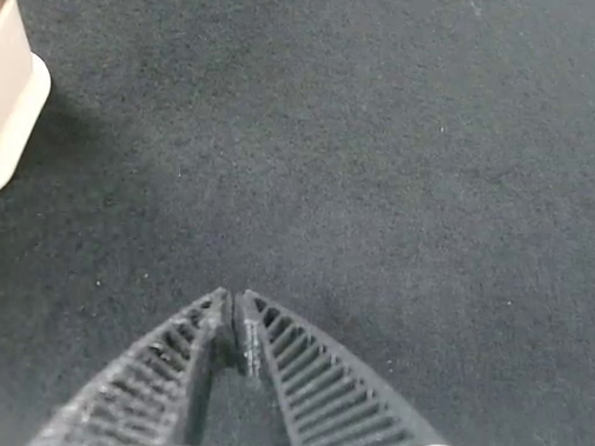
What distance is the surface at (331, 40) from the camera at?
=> 0.248 m
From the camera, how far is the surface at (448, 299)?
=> 0.198 m
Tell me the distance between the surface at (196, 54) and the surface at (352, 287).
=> 0.121 m
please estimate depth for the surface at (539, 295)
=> 0.206 m
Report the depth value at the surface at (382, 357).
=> 0.184 m
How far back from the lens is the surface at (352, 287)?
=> 0.193 m
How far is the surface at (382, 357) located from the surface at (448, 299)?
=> 0.035 m
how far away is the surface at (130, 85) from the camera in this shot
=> 0.217 m
